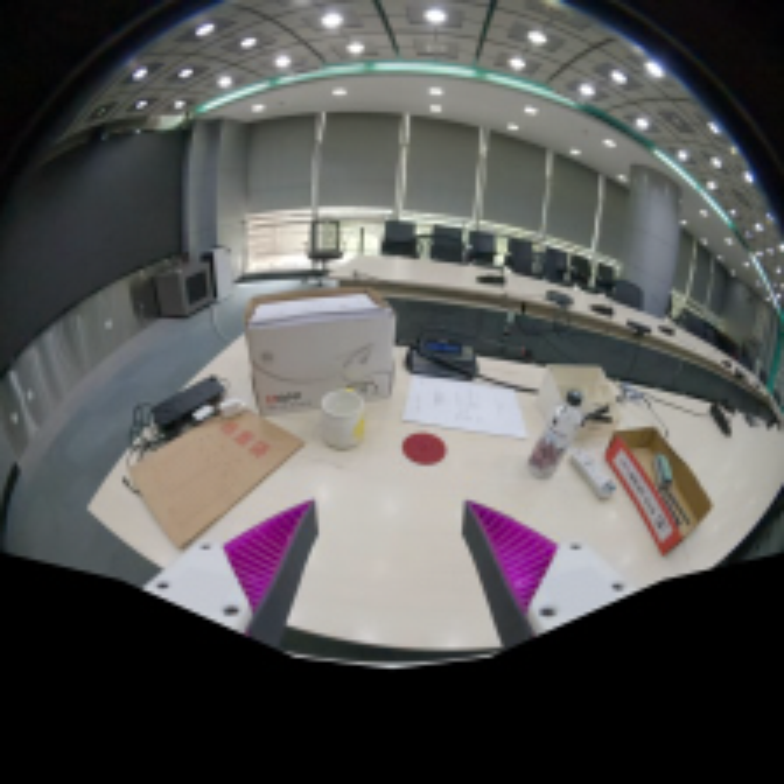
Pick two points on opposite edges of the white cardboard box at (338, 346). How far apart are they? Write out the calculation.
Actual span: about 30.9 cm
Endpoints: (249, 357), (395, 339)
Apparent span = sqrt((395 - 249)^2 + (357 - 339)^2) = 147 px
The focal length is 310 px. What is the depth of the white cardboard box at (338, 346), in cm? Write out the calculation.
Distance from the camera = focal length * actual span / apparent span = 310 * 30.9 / 147 = 65.2 cm
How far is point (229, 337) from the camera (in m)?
2.727
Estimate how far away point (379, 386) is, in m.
0.721
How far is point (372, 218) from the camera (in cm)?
448.8
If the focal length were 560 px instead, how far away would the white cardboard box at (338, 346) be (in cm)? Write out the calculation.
Distance from the camera = focal length * actual span / apparent span = 560 * 30.9 / 147 = 117.7 cm
